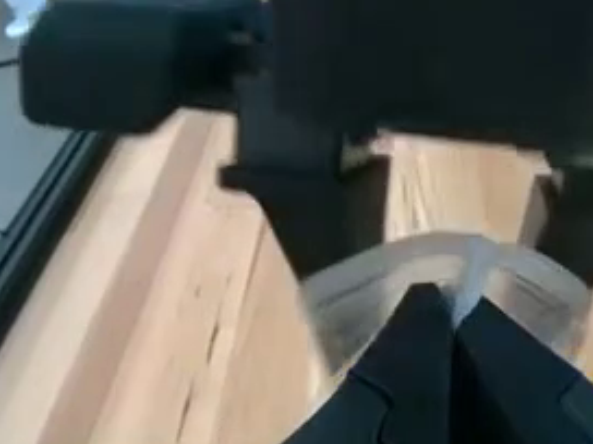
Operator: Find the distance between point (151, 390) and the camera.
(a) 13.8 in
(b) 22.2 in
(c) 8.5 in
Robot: a
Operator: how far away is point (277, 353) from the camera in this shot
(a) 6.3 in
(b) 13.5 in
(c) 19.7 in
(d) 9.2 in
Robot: b
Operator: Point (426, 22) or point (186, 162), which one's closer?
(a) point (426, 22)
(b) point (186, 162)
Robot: a
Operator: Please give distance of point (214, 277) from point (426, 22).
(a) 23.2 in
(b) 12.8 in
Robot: b
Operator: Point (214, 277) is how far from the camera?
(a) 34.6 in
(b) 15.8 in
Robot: b
